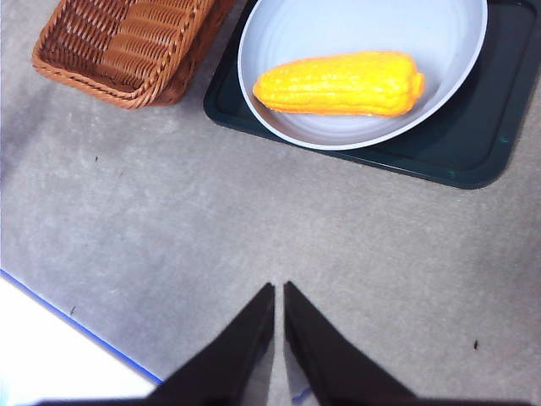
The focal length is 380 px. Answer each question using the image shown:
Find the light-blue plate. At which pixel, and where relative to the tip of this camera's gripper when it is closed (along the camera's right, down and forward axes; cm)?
[279,35], offset (0.1, -18.7, 23.7)

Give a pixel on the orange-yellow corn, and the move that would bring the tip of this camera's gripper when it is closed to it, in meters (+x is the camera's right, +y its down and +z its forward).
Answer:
(338, 83), offset (0.044, -0.117, 0.159)

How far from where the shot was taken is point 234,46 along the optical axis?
38.7 centimetres

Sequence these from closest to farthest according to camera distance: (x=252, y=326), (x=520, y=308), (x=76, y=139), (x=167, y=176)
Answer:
(x=252, y=326), (x=520, y=308), (x=167, y=176), (x=76, y=139)

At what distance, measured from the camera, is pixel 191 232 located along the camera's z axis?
34.9cm

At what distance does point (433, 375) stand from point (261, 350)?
21.0cm

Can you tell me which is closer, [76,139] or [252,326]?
[252,326]

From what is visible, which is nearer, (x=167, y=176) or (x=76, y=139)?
(x=167, y=176)

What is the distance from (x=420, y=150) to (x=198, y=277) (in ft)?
0.694

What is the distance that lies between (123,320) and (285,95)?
24.7 cm

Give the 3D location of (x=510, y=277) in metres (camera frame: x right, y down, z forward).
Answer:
(0.152, 0.050, 0.250)

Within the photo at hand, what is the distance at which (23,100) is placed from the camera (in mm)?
499

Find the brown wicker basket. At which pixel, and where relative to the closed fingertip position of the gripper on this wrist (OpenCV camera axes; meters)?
[128,51], offset (-0.170, -0.201, 0.312)

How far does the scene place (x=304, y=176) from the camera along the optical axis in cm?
32.4

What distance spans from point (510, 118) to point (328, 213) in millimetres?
146

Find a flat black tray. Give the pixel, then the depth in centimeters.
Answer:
[473,127], 28.1 centimeters

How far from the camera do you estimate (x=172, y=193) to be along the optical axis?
1.212ft

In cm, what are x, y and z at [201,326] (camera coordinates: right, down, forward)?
(-6.3, 10.4, 32.0)

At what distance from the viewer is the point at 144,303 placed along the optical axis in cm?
34.6

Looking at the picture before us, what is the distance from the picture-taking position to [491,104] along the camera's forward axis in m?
0.281

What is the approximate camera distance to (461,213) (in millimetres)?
271
